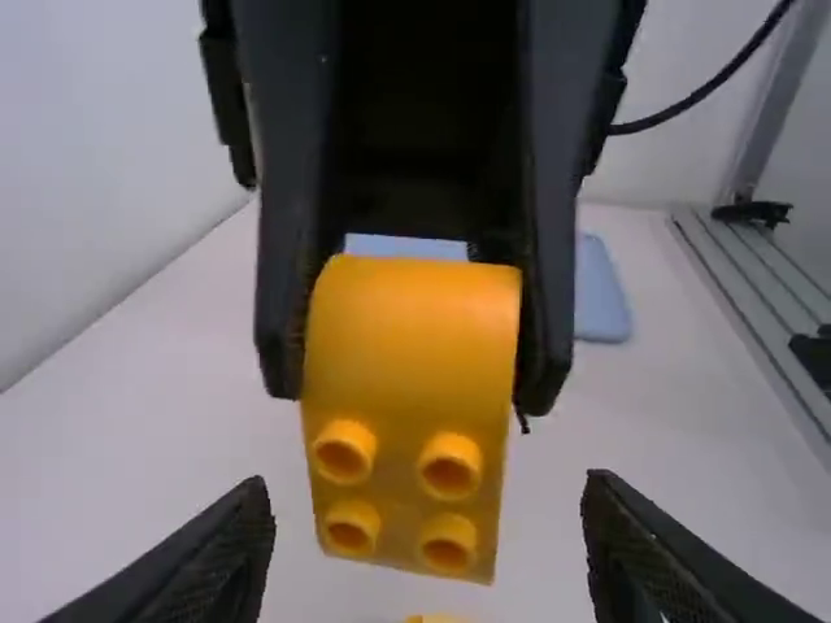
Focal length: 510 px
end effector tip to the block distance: 3.5 centimetres.
